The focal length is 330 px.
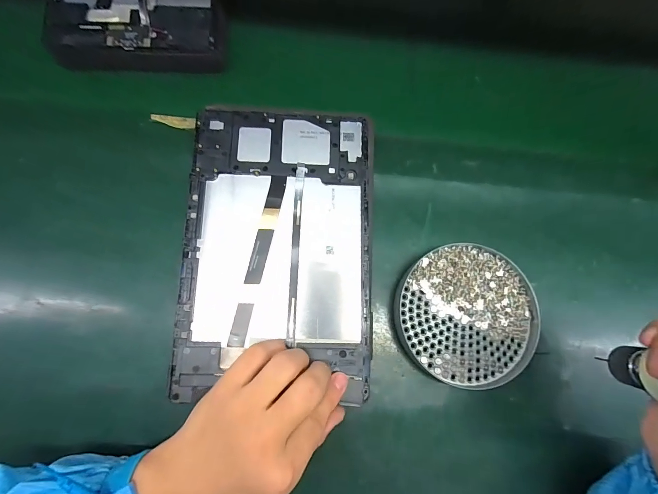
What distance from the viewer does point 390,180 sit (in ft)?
0.991

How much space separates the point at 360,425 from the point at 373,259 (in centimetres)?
13.7

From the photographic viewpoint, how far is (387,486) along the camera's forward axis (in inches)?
10.35

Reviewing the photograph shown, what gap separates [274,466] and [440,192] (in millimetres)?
248

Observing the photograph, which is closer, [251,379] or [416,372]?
[251,379]

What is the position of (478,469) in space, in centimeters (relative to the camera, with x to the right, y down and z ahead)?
(12.3, 18.4, 27.3)

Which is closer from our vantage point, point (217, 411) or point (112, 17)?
point (217, 411)

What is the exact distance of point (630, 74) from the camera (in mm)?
356

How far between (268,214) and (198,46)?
16.7 cm

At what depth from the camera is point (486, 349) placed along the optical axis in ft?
0.884

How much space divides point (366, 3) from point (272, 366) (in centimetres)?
58.8

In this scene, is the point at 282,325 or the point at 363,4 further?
the point at 363,4

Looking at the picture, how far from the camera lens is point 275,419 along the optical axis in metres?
0.192

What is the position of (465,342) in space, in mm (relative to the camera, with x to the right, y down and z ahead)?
(111, 77, 270)

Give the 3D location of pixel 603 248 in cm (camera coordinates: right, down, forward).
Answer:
(25.9, 0.1, 31.2)

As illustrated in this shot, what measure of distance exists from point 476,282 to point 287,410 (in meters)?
0.181

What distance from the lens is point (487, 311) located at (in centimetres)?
27.3

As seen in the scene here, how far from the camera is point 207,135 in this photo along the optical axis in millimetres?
281

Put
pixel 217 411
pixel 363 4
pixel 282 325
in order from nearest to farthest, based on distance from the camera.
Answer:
1. pixel 217 411
2. pixel 282 325
3. pixel 363 4

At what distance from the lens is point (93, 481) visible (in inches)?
7.71

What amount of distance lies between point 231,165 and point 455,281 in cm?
21.3

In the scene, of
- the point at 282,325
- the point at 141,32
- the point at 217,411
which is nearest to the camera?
the point at 217,411

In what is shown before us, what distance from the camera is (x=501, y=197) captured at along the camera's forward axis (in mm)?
310
